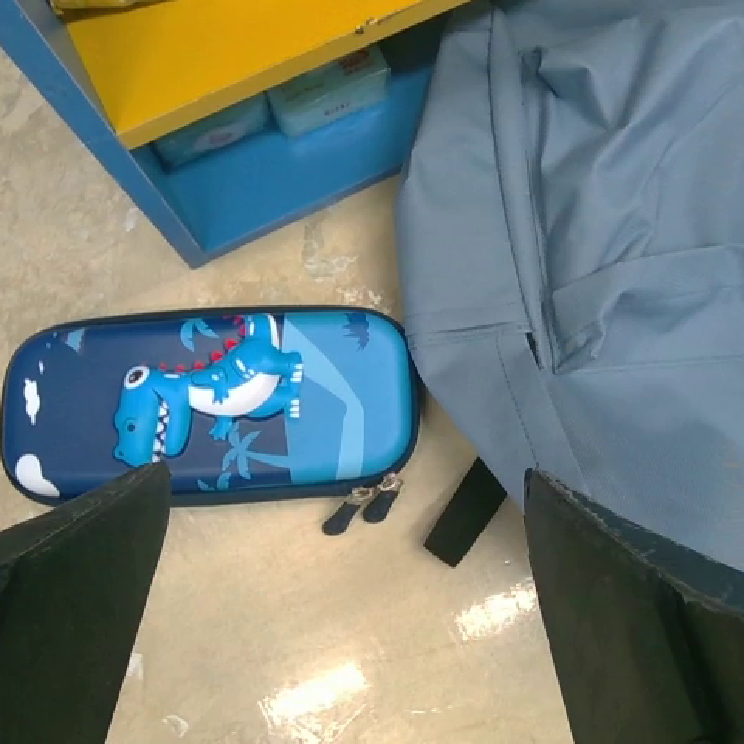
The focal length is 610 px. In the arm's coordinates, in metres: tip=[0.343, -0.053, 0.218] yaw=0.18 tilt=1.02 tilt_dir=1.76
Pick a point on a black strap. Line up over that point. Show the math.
Black strap: pixel (479, 496)
Spot straight below the gripper: (363, 481)
Gap right in the image ≈ 0.064 m
Gap up in the image ≈ -0.009 m
Image right, in the arm's axes = (cos(yaw), sin(yaw)) = (cos(0.18), sin(0.18)) = (0.984, 0.179)
Image up, in the arm's axes = (-sin(yaw), cos(yaw)) = (-0.179, 0.984)
Move = gap right * image right + gap up * image up = 0.064 * (0.984, 0.179) + (-0.009) * (-0.179, 0.984) = (0.065, 0.003) m
Target = tip + move = (0.343, -0.053) + (0.065, 0.003) = (0.408, -0.050) m
Length of the move = sqrt(0.065^2 + 0.003^2) = 0.065 m
Lined up before moving (within 0.02 m)? 0.065 >= 0.02, so no
